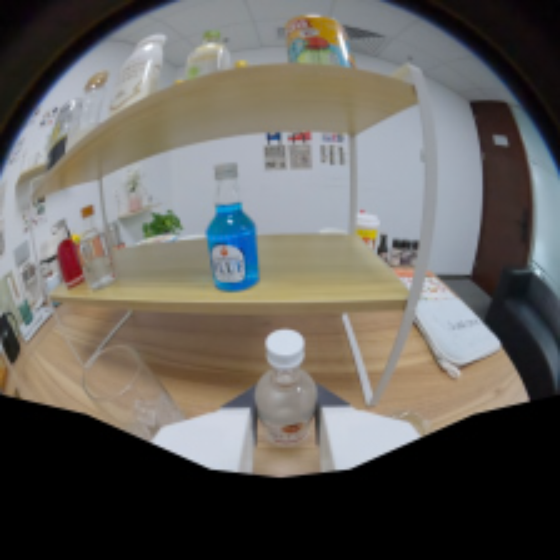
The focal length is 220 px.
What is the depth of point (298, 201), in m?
1.855
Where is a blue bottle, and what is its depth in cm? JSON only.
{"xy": [231, 236], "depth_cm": 15.2}
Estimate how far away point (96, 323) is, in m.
0.378
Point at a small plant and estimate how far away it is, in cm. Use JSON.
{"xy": [161, 223], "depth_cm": 126.5}
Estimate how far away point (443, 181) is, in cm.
162.3
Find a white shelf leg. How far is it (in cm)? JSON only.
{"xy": [431, 141], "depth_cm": 9.2}
